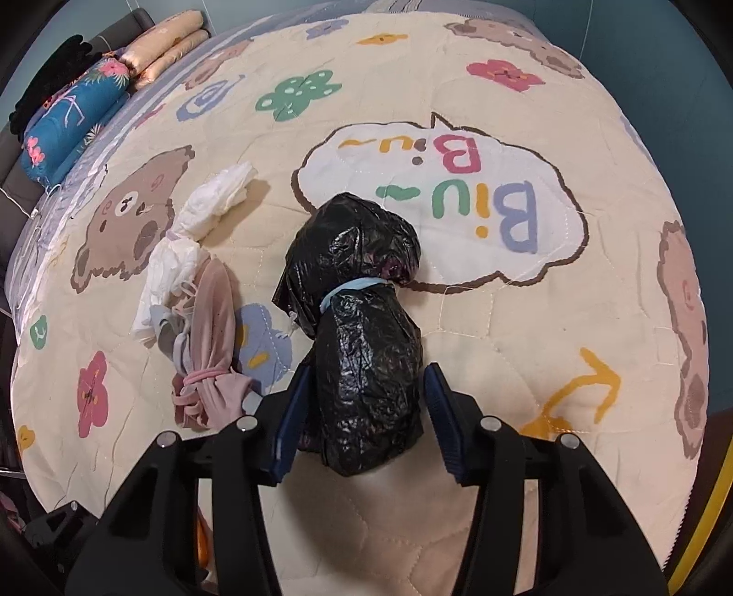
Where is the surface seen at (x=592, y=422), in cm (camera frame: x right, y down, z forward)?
(11.0, 6.1, 9.4)

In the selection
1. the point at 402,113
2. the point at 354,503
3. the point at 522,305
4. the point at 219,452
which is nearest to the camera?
the point at 219,452

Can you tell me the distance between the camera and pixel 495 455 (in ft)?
0.201

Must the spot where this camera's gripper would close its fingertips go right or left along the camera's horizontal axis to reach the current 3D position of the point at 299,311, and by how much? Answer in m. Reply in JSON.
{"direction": "left", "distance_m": 0.033}

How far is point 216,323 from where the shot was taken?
0.140m

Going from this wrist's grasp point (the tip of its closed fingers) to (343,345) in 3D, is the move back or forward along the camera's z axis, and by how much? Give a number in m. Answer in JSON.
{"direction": "back", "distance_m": 0.024}

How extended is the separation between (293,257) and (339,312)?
38 millimetres

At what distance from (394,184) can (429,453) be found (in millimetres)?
149

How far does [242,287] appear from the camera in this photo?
16.2cm

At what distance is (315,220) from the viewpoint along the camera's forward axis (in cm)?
13.1

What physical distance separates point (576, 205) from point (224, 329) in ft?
0.754

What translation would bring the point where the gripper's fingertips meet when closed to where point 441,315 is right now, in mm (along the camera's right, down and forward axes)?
(35, -28, 6)

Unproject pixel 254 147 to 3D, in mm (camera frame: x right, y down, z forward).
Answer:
(-100, -132, 210)

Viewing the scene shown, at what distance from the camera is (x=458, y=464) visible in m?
0.068

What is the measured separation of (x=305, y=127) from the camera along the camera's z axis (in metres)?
0.208

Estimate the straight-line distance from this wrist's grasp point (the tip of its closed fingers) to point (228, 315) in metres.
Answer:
0.087

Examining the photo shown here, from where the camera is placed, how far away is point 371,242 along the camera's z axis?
0.118 metres

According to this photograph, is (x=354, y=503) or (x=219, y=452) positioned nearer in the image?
(x=219, y=452)

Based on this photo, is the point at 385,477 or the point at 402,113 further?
the point at 402,113

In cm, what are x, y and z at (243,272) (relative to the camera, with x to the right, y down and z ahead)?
(-7.8, -1.6, 16.6)

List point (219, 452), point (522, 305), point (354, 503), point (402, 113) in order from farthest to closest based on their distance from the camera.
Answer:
1. point (402, 113)
2. point (522, 305)
3. point (354, 503)
4. point (219, 452)

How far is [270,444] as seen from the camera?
0.069 metres

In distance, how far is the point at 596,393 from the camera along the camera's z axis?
0.100m

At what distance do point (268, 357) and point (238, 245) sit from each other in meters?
0.082

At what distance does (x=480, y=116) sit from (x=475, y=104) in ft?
0.063

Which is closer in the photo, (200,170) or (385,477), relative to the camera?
(385,477)

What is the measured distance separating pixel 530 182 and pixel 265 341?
18.9 centimetres
